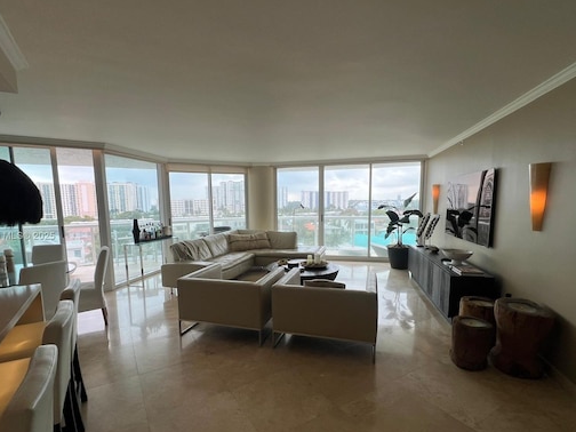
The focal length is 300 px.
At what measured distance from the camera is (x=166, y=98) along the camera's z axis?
2912mm

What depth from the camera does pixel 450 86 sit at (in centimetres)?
281

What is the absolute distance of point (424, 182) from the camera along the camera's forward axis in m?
7.07

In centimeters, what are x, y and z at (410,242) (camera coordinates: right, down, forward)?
(291, 68, 720)

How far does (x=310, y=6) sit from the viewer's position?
63.9 inches

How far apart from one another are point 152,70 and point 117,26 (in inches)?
22.2

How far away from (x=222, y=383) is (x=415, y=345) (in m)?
2.06

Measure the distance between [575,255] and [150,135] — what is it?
501cm

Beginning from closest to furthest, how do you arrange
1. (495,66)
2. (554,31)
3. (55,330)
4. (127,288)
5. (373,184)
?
1. (55,330)
2. (554,31)
3. (495,66)
4. (127,288)
5. (373,184)

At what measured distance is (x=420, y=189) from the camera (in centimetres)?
714

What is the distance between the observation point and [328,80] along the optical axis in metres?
2.59

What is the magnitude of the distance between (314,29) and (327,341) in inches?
115

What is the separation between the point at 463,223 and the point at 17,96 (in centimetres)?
539

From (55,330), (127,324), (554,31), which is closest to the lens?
(55,330)

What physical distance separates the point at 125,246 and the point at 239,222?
3156 mm

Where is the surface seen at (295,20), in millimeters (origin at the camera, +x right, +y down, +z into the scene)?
(34, -1081, 1739)

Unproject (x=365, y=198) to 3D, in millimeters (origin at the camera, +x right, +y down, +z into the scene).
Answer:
(1894, -403, 7540)

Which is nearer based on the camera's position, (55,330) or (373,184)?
(55,330)

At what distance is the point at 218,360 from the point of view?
9.30ft

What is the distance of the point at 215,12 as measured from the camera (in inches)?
64.6

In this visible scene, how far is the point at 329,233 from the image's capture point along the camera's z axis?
795 centimetres

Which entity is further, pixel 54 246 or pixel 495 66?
pixel 54 246

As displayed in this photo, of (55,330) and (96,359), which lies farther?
(96,359)
